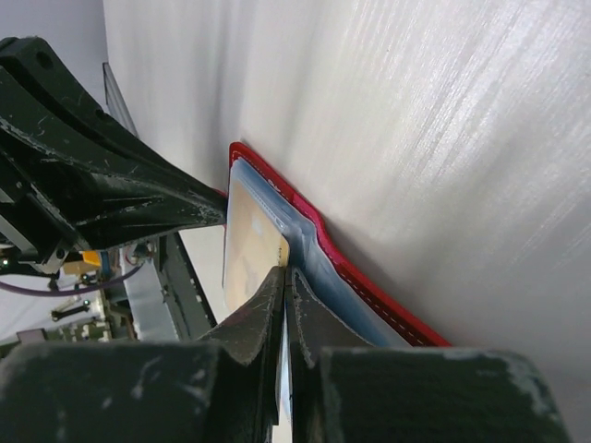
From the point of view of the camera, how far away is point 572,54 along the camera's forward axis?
63mm

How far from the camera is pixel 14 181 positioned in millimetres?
164

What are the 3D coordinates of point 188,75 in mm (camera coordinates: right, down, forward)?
(-72, -100, 242)

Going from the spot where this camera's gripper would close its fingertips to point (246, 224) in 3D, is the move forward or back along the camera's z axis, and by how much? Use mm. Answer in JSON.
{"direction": "forward", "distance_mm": 22}

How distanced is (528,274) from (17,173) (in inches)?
7.90

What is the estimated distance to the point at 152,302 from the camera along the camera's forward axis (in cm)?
54.5

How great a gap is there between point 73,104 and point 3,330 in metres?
3.475

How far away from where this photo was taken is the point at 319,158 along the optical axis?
0.431ft

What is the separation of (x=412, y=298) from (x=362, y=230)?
27mm

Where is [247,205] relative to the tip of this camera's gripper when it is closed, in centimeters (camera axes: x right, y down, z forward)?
(-1.8, -2.9, 1.6)

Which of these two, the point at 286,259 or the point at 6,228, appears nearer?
the point at 286,259

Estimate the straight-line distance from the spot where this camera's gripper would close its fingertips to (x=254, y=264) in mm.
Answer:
26

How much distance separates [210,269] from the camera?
27.4 cm

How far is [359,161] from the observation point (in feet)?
0.372

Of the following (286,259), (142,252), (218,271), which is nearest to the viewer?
(286,259)

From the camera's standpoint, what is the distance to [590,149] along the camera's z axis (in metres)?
0.063

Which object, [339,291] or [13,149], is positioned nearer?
[339,291]

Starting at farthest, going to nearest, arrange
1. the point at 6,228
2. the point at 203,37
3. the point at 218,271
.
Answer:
the point at 218,271 > the point at 203,37 > the point at 6,228

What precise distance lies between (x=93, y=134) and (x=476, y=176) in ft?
0.560

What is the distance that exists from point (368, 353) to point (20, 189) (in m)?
0.192

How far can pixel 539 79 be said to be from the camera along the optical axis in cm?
6.8

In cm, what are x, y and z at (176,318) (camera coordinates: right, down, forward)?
(-12.9, 10.2, 39.1)

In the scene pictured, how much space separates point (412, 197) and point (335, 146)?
0.036 metres

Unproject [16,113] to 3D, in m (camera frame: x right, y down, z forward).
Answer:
(-0.115, -0.046, 0.147)

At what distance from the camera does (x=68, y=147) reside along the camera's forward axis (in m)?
0.161

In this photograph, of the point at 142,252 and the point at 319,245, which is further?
the point at 142,252

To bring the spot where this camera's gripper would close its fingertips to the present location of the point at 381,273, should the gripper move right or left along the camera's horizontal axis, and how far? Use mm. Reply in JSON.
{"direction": "right", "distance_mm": 31}
